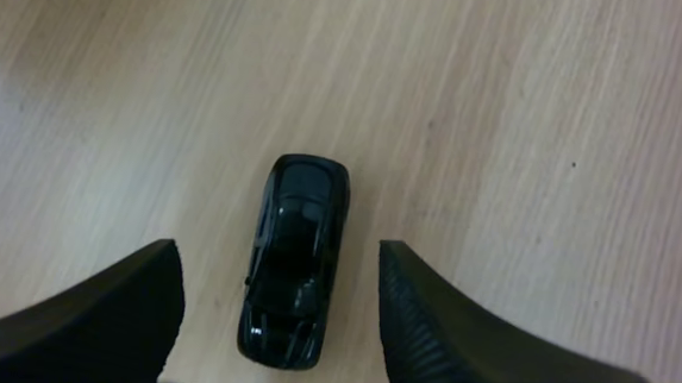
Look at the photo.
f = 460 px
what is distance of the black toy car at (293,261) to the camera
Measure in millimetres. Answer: Along the camera's viewing axis, the black toy car at (293,261) is 141 mm out.
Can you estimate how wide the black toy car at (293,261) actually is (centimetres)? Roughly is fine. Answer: From the image, the width of the black toy car at (293,261) is estimated at 3 cm.
